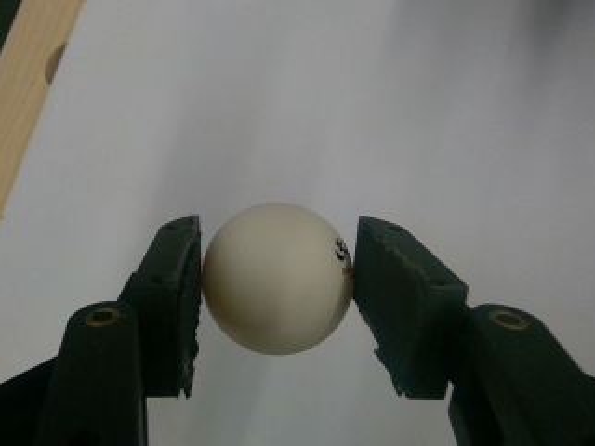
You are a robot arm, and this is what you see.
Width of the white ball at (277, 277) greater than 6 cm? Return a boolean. false
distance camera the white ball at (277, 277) 8.3 cm
